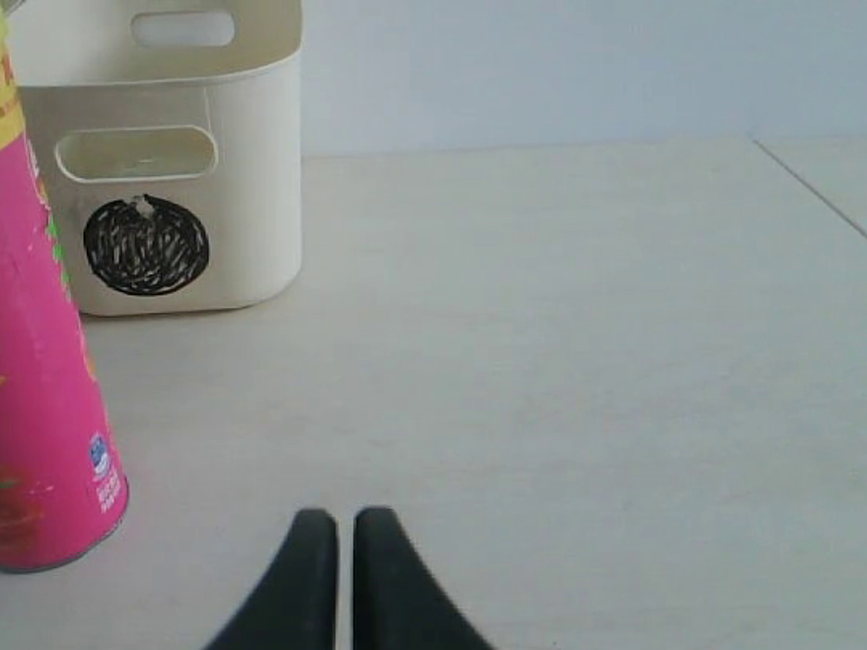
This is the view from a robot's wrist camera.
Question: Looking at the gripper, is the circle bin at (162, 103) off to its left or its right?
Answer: left

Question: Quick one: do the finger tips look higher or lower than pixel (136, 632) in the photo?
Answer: higher

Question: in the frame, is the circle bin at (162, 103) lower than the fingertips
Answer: no

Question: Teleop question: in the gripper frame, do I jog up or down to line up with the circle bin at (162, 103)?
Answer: up

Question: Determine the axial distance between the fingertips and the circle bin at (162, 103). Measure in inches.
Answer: 11.7 in

